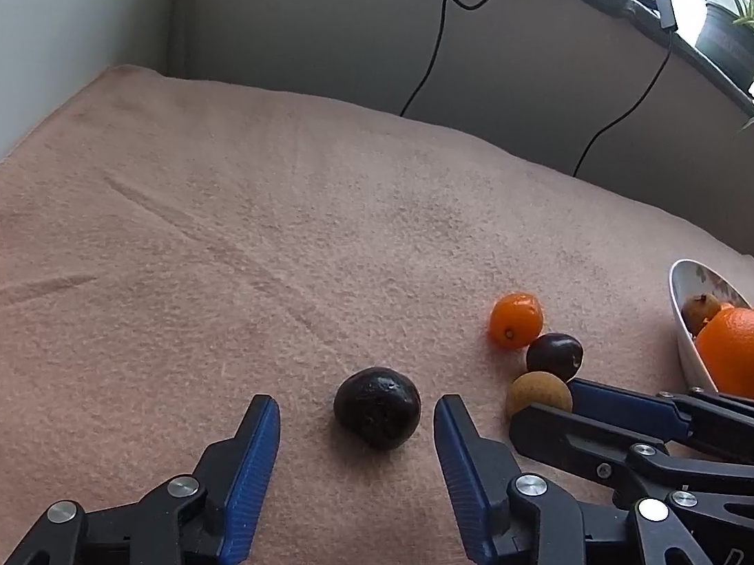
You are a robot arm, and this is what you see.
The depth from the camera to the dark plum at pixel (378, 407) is 0.13 meters.
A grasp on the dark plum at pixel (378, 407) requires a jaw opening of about 0.03 meters.
